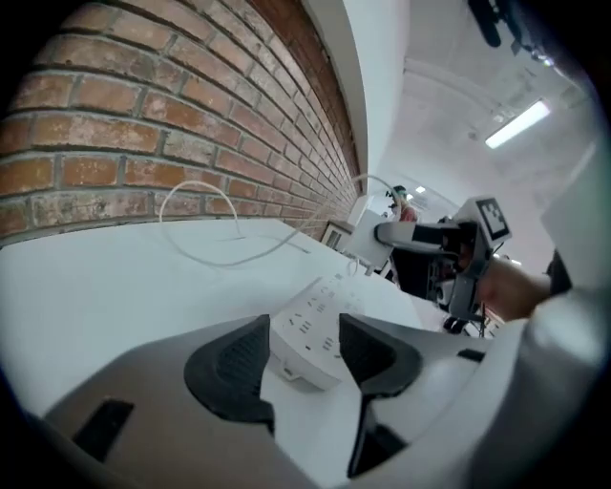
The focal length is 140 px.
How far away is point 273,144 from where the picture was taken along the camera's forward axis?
16.07 inches

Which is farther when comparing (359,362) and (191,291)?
(191,291)

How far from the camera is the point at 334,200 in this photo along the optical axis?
1364 millimetres

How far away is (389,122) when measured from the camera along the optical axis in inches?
52.26

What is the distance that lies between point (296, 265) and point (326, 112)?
71.2 cm

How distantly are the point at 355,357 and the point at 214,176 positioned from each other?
418 mm

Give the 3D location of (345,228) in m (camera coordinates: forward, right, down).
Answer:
(1.503, 0.417, -0.169)

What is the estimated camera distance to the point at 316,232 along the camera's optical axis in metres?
1.36

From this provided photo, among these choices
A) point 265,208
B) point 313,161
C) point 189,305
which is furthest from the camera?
point 313,161

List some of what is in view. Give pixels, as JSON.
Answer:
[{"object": "white power strip", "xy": [320, 321]}]

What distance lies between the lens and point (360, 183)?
86.54 inches

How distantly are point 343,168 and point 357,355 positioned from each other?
1.31 m

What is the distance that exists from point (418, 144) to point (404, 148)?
32.0cm

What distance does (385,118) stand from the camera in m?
1.06

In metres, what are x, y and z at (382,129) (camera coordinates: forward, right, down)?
(1.144, 0.781, -1.180)

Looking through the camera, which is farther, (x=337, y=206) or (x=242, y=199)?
(x=337, y=206)

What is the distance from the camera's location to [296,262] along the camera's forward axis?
1.125ft

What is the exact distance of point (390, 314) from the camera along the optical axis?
0.29m
